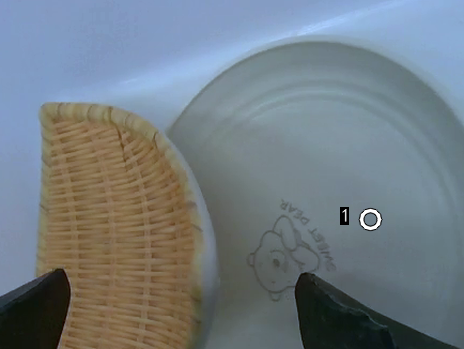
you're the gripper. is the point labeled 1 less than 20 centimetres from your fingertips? yes
